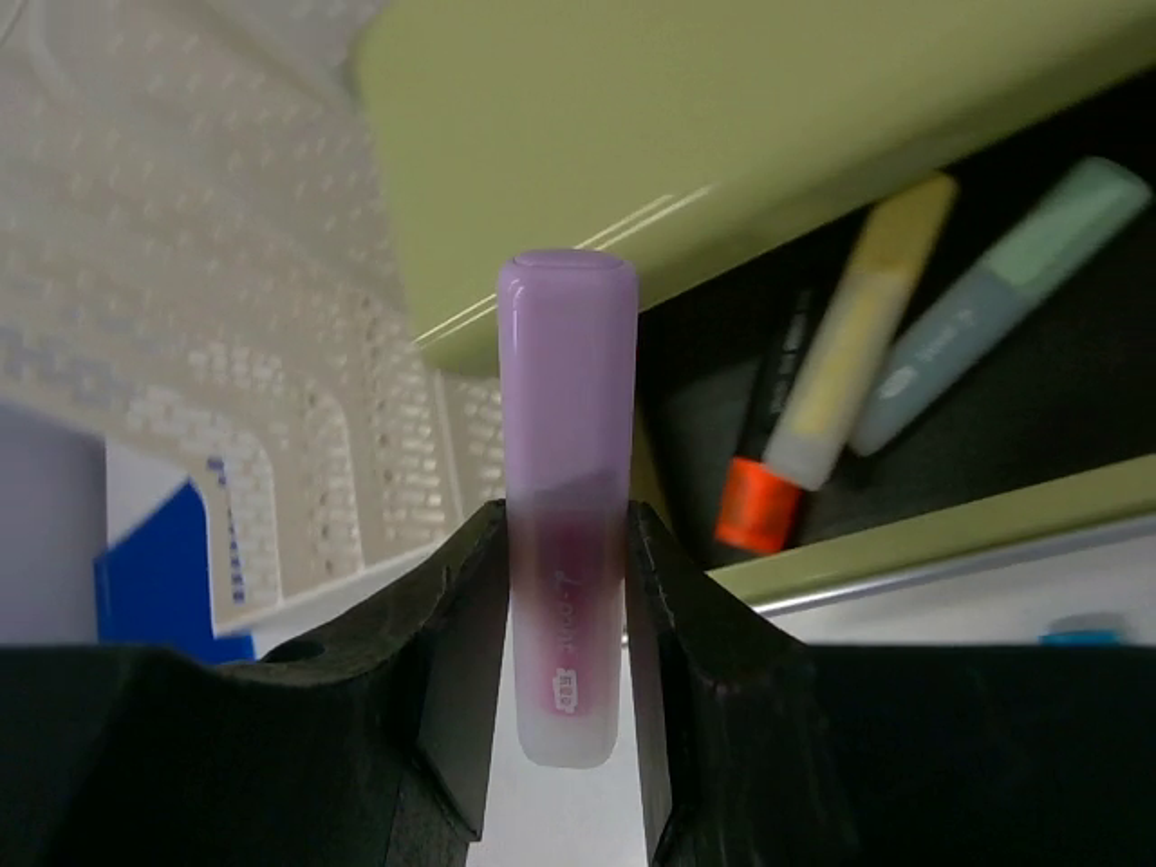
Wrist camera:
I'd like to know the width of the purple highlighter at pixel (564,452). Report lengths in m. Round it. Digits only.
=> 0.02
Based on this photo, what's the distance between the open drawer at pixel (1012,400) and the purple highlighter at pixel (564,452), in m? Round it. Digits only.
=> 0.19
Say which is nearer to the lens: the purple highlighter at pixel (564,452) or the open drawer at pixel (1012,400).
=> purple highlighter
